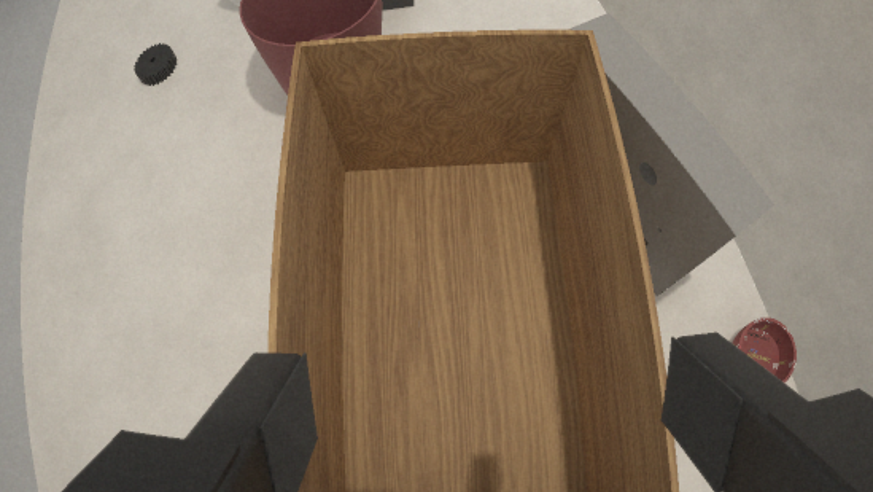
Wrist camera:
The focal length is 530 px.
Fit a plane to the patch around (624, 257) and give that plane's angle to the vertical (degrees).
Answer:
about 0°
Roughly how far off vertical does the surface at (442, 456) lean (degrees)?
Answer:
about 90°
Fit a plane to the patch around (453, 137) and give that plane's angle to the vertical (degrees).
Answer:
about 0°
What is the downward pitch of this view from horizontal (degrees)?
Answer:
about 70°
